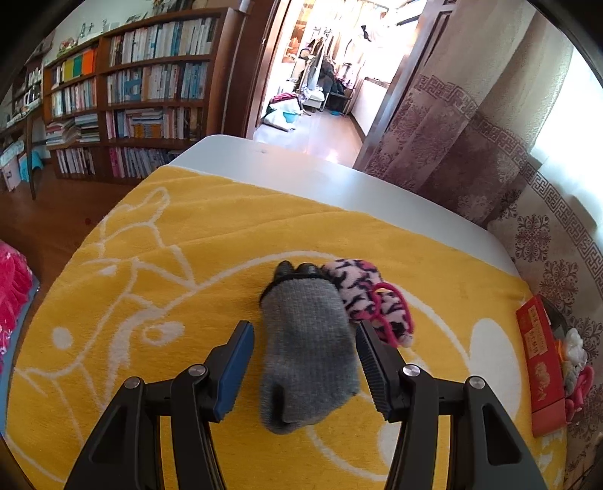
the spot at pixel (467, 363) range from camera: 19cm
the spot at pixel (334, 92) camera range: 312cm
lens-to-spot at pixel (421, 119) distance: 37cm
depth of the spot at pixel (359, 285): 17cm
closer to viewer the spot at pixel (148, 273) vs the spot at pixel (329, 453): the spot at pixel (329, 453)
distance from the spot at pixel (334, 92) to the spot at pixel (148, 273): 422cm
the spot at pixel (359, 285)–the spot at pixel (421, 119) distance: 43cm
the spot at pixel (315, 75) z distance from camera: 255cm
